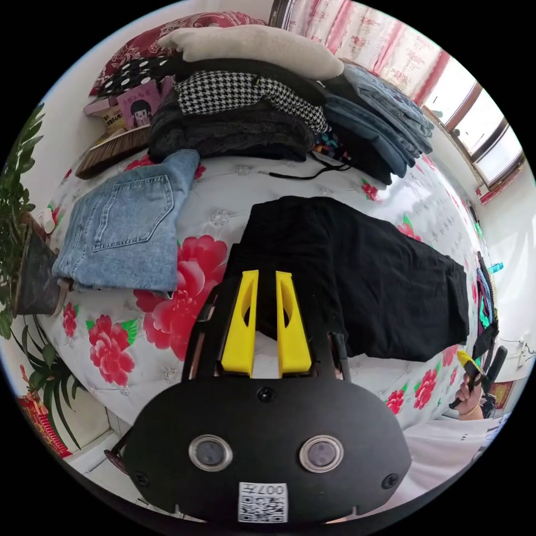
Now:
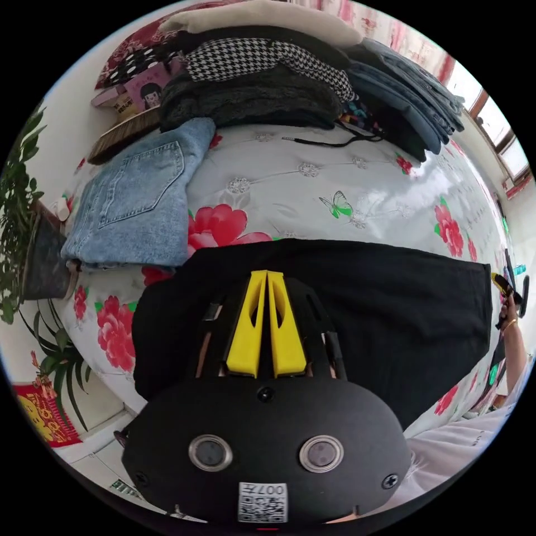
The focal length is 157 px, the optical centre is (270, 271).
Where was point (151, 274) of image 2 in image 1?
[142, 296]
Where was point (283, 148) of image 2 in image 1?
[259, 182]
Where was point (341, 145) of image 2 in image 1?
[311, 177]
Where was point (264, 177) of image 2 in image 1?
[242, 211]
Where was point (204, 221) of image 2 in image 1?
[190, 250]
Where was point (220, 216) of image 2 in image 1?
[204, 246]
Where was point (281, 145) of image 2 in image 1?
[257, 179]
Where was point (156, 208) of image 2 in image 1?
[151, 240]
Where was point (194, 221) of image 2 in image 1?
[181, 250]
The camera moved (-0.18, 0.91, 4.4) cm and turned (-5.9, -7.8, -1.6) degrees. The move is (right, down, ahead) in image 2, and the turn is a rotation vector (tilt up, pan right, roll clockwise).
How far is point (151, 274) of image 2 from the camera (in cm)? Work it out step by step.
In image 1: (142, 296)
Lens distortion: too large to triangulate
Depth ~ 21.0 cm
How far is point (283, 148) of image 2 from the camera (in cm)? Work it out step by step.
In image 1: (259, 182)
Lens distortion: too large to triangulate
Depth ~ 25.0 cm
